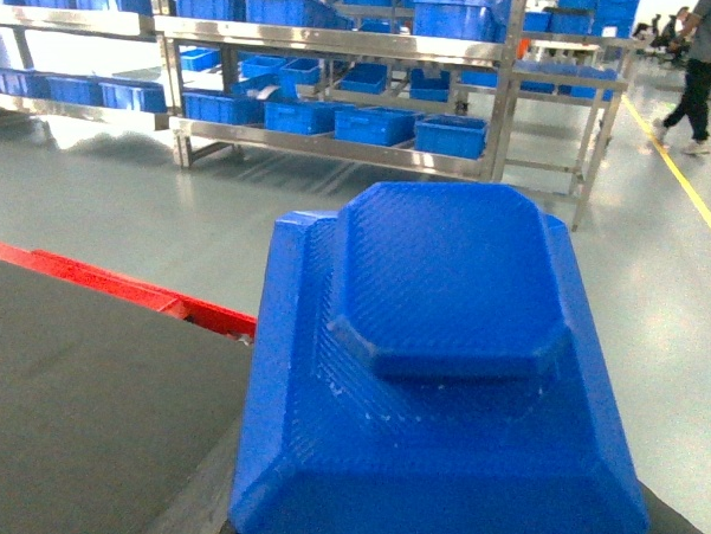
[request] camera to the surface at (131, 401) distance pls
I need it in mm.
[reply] approx. 369 millimeters
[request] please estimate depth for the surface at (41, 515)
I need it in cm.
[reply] approx. 28.4 centimeters
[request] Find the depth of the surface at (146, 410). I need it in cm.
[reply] approx. 36.3 centimeters
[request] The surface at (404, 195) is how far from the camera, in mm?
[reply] approx. 71 millimeters
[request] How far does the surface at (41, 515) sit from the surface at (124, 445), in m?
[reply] approx. 0.060 meters
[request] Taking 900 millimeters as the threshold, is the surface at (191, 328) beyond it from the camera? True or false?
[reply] false
